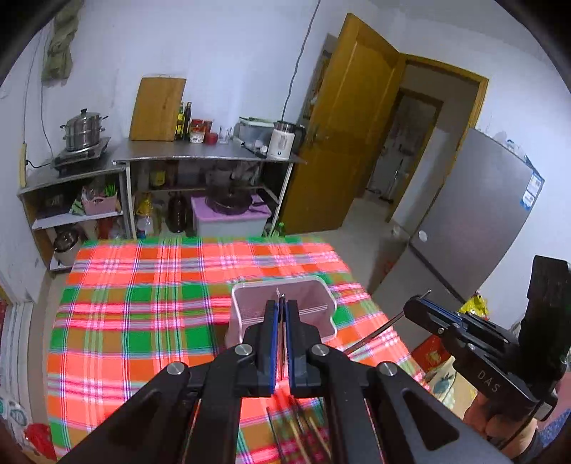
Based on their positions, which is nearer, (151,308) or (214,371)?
(214,371)

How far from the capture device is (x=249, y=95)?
51.33 inches

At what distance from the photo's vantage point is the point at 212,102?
121.1 cm

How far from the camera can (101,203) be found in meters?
0.853

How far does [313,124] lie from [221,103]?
674mm

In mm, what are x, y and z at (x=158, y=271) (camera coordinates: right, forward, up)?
(-283, 439, -50)

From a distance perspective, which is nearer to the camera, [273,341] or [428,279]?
[273,341]

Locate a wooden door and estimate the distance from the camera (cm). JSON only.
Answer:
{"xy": [342, 124], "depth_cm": 143.9}

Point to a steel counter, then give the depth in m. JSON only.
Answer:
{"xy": [207, 154], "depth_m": 1.085}

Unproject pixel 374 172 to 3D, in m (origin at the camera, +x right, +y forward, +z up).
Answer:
(1.553, 3.348, 1.317)

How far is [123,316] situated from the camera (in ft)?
1.039

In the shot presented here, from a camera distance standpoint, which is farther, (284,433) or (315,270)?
(315,270)

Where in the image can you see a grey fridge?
[474,221]

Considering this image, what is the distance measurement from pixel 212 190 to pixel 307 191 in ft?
2.431

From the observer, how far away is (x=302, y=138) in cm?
128.9

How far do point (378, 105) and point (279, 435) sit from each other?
210.5 centimetres

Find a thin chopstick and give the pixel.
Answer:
(281,339)

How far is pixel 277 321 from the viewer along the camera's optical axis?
0.101 m

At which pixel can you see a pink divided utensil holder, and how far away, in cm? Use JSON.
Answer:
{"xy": [310, 298], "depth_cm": 36.1}

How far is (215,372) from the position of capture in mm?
64

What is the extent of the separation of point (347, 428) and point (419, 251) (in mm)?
1259

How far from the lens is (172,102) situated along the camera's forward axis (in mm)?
1035
